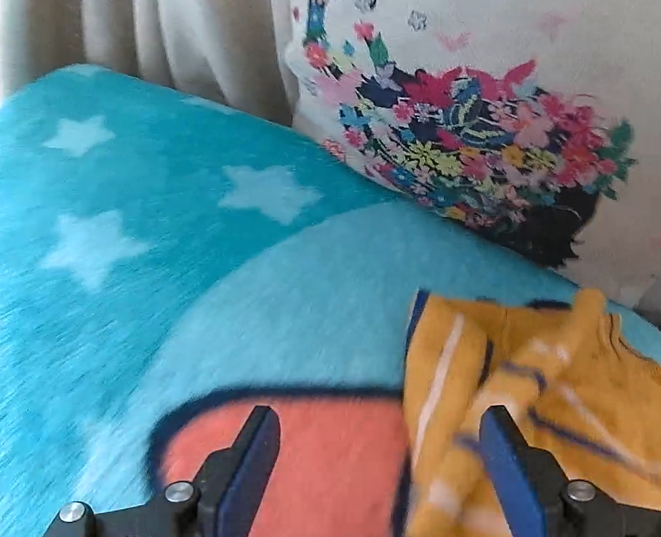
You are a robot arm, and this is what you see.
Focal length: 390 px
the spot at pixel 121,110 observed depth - 24.7 cm.
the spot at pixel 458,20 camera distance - 13.8 cm.
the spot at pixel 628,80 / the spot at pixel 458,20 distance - 7.7 cm.
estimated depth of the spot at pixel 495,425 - 9.2 cm.
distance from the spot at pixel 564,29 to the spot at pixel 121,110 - 28.0 cm.
